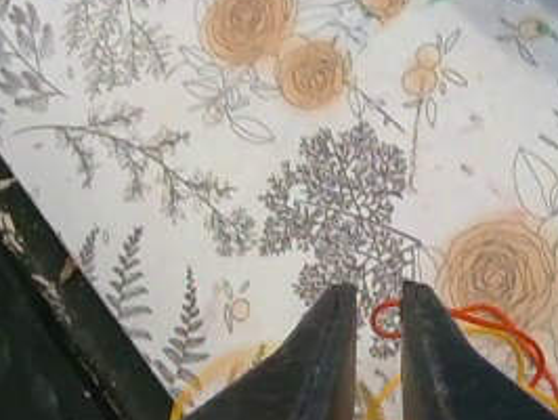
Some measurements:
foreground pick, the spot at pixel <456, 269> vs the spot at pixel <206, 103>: The spot at pixel <456, 269>
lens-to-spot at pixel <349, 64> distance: 11.9 inches
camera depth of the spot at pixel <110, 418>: 12.2 inches
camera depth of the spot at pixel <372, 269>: 10.8 inches
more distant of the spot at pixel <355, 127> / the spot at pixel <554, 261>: The spot at pixel <355, 127>
